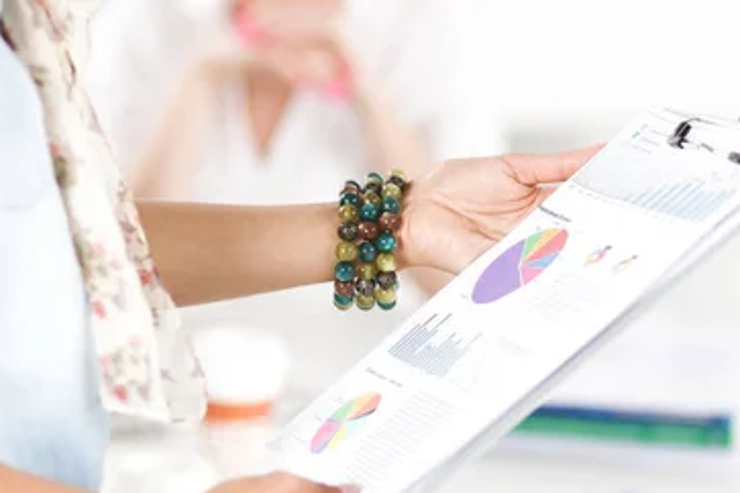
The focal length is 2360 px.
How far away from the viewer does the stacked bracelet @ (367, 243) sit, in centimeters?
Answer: 131.5
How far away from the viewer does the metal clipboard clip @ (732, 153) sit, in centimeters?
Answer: 117.4
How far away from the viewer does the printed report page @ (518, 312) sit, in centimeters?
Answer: 117.5
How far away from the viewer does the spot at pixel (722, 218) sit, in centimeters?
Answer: 112.8
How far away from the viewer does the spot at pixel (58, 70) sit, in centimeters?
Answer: 110.8
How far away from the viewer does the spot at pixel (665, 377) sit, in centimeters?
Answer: 178.4
